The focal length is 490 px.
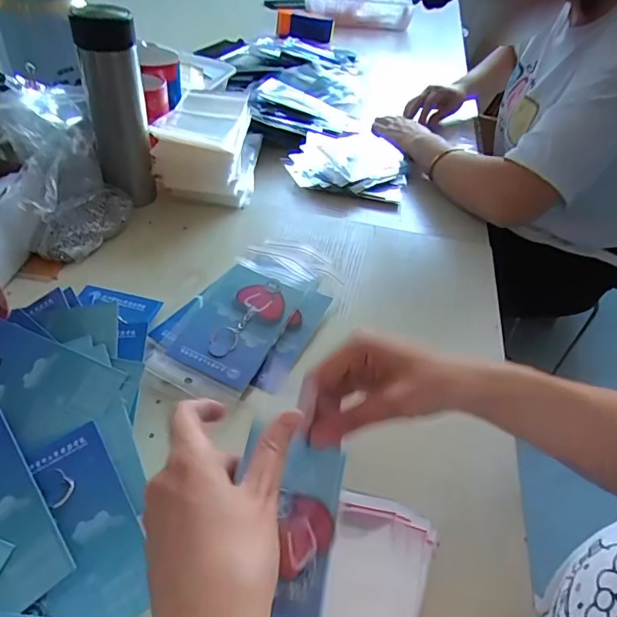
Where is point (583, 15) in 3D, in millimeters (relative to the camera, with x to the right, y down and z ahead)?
(421, -447, 742)

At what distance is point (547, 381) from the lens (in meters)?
0.347

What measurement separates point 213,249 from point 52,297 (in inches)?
8.16

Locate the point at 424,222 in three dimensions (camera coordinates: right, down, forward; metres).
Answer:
(0.174, -0.129, 0.730)

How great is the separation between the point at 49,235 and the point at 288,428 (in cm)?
42.8

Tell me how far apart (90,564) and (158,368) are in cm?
16.2

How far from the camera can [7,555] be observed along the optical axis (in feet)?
1.010

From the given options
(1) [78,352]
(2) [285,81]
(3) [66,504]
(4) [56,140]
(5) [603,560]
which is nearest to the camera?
(5) [603,560]

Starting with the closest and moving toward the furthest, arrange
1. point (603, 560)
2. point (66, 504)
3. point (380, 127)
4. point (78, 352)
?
1. point (603, 560)
2. point (66, 504)
3. point (78, 352)
4. point (380, 127)

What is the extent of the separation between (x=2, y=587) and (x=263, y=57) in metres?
1.419

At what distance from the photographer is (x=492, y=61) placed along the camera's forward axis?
1.046 m

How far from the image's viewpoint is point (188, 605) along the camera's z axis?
187mm

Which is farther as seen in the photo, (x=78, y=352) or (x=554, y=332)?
(x=554, y=332)

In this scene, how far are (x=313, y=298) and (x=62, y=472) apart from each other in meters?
0.285

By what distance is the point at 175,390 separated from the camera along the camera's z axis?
423 millimetres

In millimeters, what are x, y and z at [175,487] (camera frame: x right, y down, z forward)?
(-61, 83, 225)

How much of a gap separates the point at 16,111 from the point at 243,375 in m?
0.429

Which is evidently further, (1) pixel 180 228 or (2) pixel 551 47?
(2) pixel 551 47

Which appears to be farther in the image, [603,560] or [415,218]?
[415,218]

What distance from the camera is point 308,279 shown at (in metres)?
0.532

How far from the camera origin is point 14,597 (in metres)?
0.296

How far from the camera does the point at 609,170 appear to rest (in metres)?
0.717

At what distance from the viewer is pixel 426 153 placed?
3.040ft
